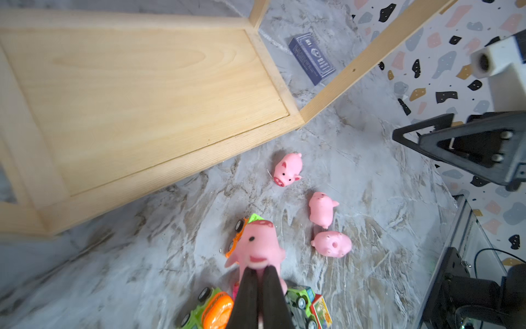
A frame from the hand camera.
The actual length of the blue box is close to 88 mm.
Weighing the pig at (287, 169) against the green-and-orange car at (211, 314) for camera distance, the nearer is the green-and-orange car.
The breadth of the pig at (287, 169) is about 35 mm.
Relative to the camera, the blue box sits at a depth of 343 mm.
